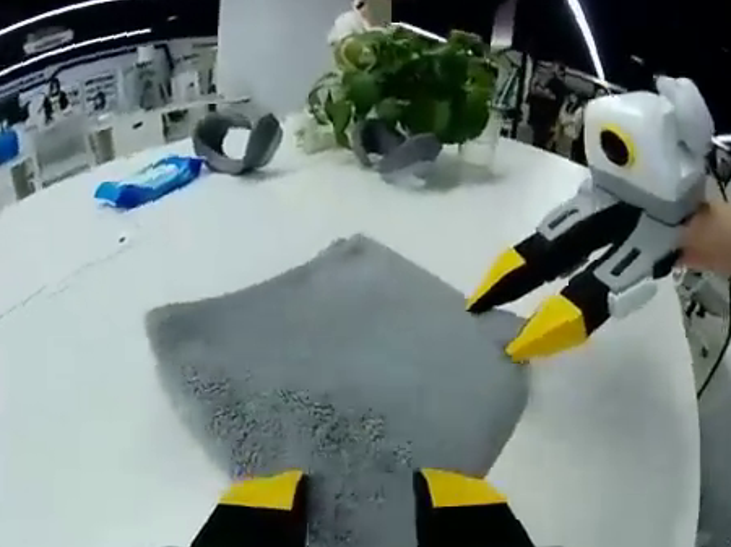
pixel (465, 177) depth from viewpoint ... 639 mm
pixel (408, 239)-to-pixel (221, 104) depth gap ... 2444 mm
pixel (90, 400) distance from viewpoint ... 154 mm
distance camera to pixel (198, 125) ... 532 mm
Distance (pixel (408, 239), pixel (577, 494)) ... 290 mm
more distant: pixel (577, 494) or pixel (564, 104) ... pixel (564, 104)
spatial distance pixel (564, 104) to pixel (198, 125) ... 5515 mm
